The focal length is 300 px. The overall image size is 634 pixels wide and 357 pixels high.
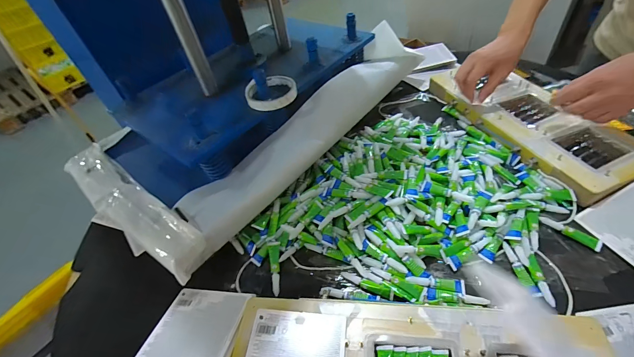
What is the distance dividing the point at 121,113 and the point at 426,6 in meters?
2.190

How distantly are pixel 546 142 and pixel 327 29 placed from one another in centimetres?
105.7

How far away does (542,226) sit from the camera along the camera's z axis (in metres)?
0.460

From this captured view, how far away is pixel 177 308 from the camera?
44.0 cm

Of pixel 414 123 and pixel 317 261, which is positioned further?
pixel 414 123

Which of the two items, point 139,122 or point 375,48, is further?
point 375,48

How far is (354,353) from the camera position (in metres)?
0.351

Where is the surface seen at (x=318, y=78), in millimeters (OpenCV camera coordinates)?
(3, -194, 592)

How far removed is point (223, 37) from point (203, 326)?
58.5 centimetres

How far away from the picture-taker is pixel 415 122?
0.644 metres

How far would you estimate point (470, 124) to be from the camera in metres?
0.631

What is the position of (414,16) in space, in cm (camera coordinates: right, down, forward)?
(70.4, -116.9, 217.0)

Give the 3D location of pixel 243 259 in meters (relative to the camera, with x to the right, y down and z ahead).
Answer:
(-0.121, 0.135, 0.504)

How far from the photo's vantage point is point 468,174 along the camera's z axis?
20.10 inches

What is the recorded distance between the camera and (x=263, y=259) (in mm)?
492

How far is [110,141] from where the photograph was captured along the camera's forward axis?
0.620 m

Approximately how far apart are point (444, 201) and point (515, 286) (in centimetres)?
15.4

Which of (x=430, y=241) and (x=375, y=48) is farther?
(x=375, y=48)

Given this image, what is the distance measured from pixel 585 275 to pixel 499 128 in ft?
0.962

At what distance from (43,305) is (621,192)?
3.968ft

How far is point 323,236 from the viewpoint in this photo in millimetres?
484

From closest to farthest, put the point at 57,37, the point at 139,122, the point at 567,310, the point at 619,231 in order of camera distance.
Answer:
1. the point at 567,310
2. the point at 619,231
3. the point at 139,122
4. the point at 57,37

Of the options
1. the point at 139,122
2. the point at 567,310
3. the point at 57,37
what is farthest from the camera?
the point at 57,37
